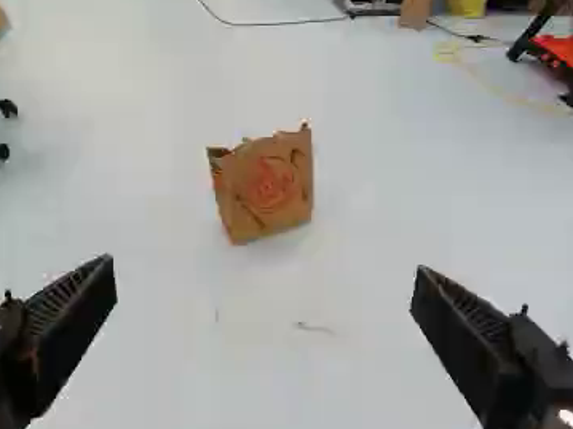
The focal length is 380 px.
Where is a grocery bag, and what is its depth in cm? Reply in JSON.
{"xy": [264, 187], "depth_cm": 123.9}
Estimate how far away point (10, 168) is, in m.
1.552
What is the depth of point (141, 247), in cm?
126.0
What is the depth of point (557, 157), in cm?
168.4
